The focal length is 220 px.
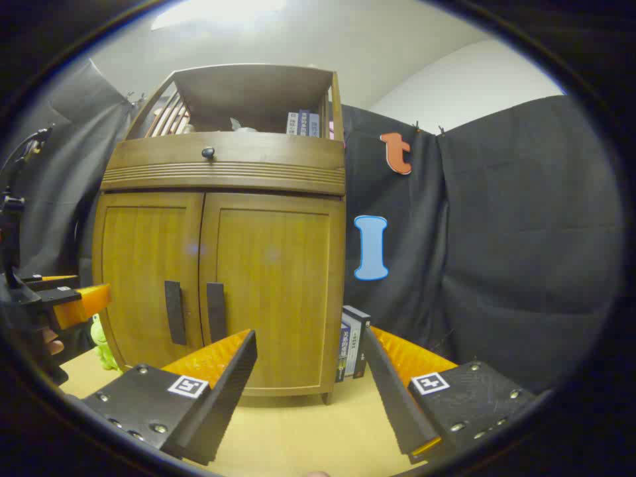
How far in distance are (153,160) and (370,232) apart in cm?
84.2

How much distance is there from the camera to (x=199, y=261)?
1.081 ft

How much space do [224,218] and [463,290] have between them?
3.343 feet

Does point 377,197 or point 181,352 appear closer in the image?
point 181,352

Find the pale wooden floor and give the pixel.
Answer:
(295,431)

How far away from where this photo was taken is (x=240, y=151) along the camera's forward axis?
333mm

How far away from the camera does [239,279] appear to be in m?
0.34

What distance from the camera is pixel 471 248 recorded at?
81.1cm

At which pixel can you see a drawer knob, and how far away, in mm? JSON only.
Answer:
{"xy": [209, 152], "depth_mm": 306}

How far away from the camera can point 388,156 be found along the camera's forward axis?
942mm

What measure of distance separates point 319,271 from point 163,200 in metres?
0.33

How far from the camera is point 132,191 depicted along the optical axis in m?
0.29

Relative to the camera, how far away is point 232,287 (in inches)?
13.21

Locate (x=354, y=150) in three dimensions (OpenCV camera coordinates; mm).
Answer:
(171, -465, 902)

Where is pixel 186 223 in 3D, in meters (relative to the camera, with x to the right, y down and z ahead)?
(-0.234, -0.032, 0.328)

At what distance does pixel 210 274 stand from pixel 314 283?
0.18 m

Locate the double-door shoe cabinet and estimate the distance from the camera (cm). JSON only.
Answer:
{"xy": [221, 265], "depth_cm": 33.3}

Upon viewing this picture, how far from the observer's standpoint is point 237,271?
339mm

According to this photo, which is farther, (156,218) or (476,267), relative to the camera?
(476,267)
